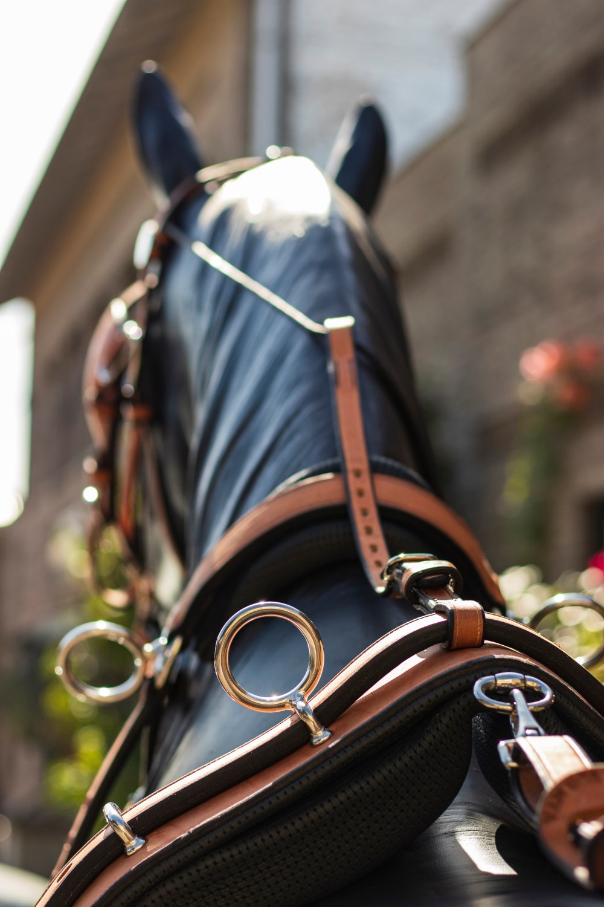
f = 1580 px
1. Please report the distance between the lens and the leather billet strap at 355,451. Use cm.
110 cm.
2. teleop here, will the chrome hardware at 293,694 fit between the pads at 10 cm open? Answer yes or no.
Yes.
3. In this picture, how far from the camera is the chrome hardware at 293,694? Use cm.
88 cm.
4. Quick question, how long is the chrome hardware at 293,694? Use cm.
9 cm.
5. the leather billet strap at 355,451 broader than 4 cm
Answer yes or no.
No.
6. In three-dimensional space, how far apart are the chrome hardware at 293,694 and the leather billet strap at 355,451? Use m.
0.26 m.
